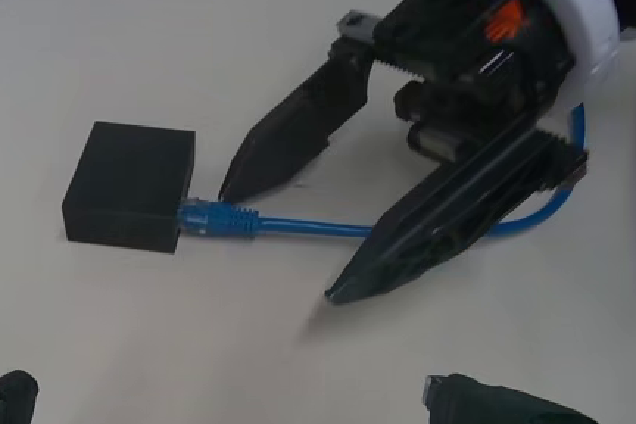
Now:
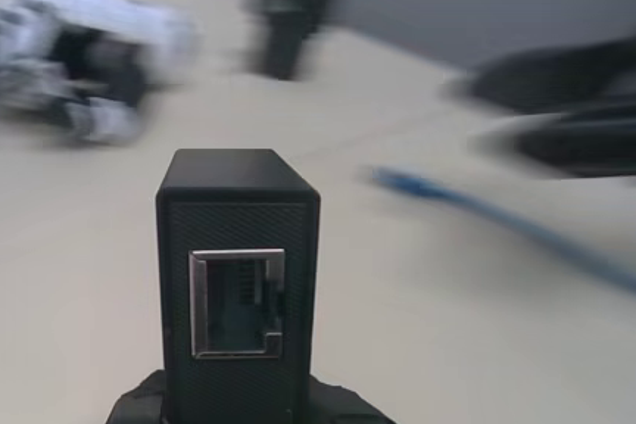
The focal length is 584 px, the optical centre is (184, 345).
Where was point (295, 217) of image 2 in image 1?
moved
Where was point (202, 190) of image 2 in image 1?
moved
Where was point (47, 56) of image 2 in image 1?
out of view
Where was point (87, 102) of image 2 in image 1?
out of view
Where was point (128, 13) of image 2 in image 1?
out of view
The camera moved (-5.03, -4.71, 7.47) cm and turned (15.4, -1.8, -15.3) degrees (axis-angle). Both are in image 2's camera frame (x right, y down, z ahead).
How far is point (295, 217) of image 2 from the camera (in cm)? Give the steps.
In image 1: it moved, so can't triangulate
Estimated depth ≈ 7.3 cm
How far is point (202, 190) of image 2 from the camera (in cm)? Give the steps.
In image 1: it moved, so can't triangulate
Estimated depth ≈ 7.2 cm
